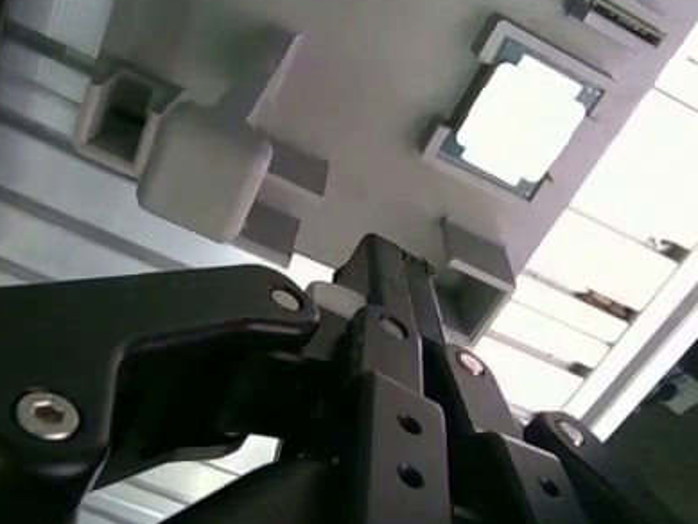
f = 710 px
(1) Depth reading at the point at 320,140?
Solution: 32.4 centimetres.
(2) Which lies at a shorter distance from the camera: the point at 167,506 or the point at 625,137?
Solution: The point at 625,137.
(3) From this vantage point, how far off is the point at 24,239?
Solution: 35.9 centimetres.
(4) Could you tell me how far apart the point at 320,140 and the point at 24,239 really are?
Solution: 16.2 centimetres.
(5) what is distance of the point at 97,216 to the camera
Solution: 35.1 centimetres.
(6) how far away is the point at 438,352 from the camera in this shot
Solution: 12.7 centimetres.
